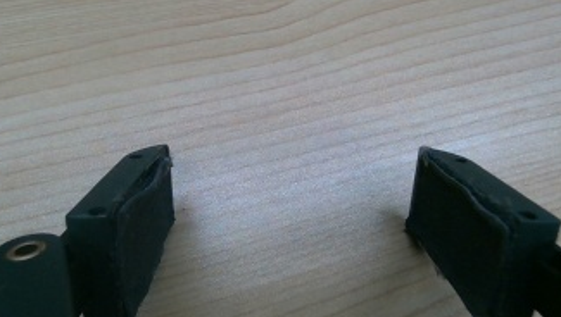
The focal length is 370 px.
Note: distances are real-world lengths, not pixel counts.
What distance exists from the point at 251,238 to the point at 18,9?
131 mm

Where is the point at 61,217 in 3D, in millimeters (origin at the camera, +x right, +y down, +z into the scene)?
(-65, 18, 106)

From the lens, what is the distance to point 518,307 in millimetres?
70

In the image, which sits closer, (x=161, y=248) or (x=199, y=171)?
(x=161, y=248)

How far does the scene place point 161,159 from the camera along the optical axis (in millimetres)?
84

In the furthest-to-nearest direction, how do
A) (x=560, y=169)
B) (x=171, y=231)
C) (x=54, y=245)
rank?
(x=560, y=169) > (x=171, y=231) > (x=54, y=245)

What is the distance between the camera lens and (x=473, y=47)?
0.494 ft

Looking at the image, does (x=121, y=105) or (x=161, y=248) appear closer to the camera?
(x=161, y=248)

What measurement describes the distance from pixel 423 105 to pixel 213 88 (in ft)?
0.246

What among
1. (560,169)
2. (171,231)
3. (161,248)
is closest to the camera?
(161,248)

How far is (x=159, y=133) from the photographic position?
0.121 metres

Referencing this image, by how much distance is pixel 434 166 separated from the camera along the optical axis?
0.086 m

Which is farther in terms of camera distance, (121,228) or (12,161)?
(12,161)

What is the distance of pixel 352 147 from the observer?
12.6 cm

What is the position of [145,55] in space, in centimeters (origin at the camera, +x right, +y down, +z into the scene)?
(-5.0, -3.8, 13.5)

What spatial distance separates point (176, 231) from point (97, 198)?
0.044 meters

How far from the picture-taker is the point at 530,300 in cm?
6.9

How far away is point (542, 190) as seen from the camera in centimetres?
12.6

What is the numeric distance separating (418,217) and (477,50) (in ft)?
0.295

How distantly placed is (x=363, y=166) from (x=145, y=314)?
78 millimetres

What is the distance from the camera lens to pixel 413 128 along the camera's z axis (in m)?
0.131

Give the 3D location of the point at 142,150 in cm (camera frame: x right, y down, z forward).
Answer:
(-3.3, -0.2, 8.6)

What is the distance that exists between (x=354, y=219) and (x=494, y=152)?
0.183 ft
